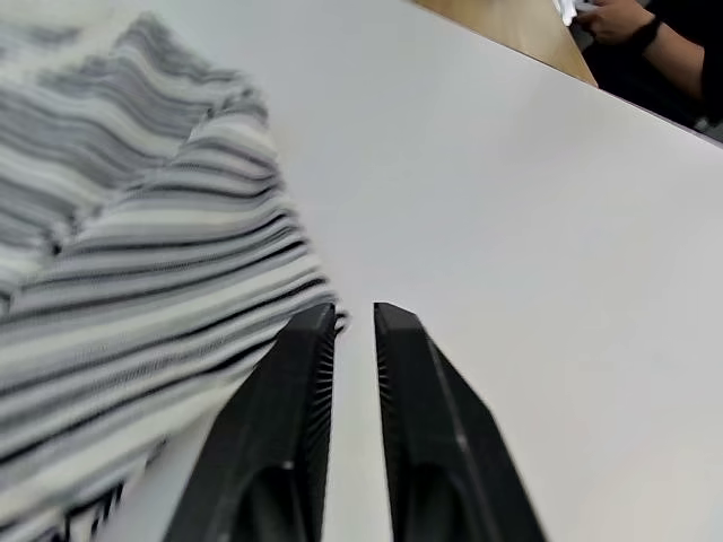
The estimated depth of pixel x=244, y=163 from the camera is 16 centimetres.
Looking through the camera, pixel x=110, y=349 is about 11 centimetres away.
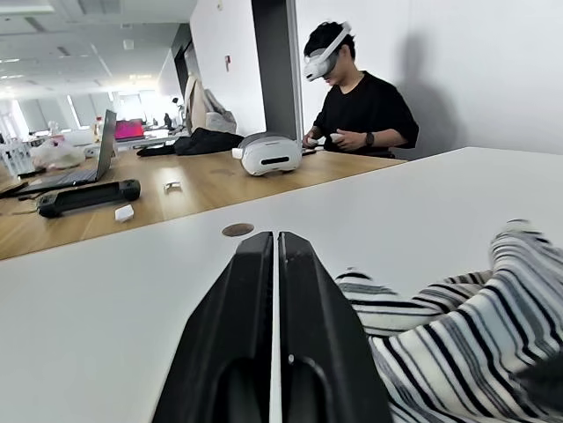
The estimated depth of pixel x=11, y=329 from the camera is 24 centimetres.
Looking through the camera, pixel x=528, y=293 is about 15 centimetres away.
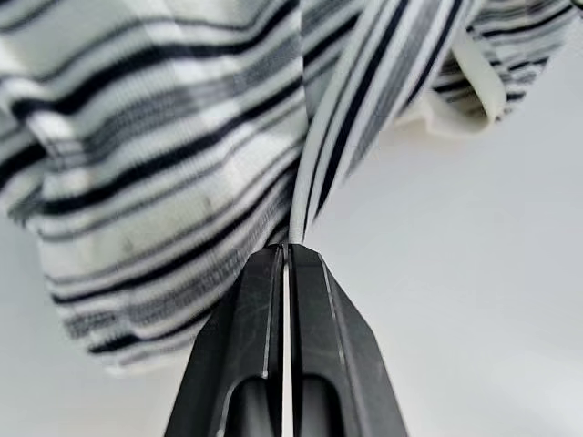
The estimated depth of pixel x=310, y=279 from the camera is 7 centimetres.
Looking through the camera, pixel x=363, y=83 is about 10 centimetres away.
